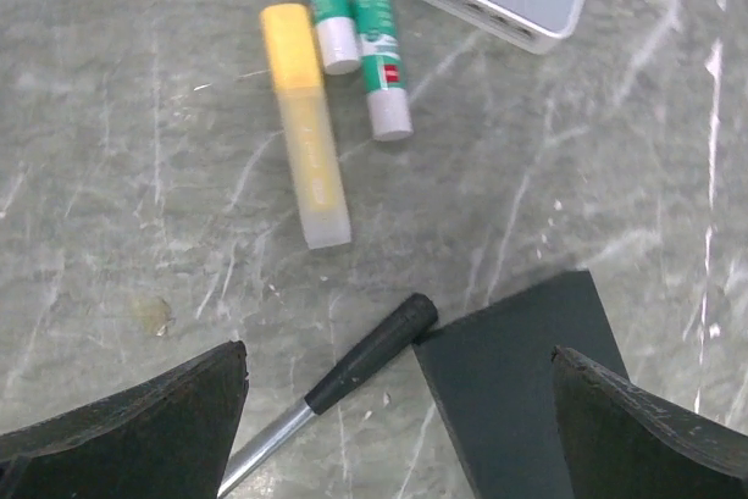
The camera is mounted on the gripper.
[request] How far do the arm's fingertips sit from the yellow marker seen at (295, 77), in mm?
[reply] About 168 millimetres
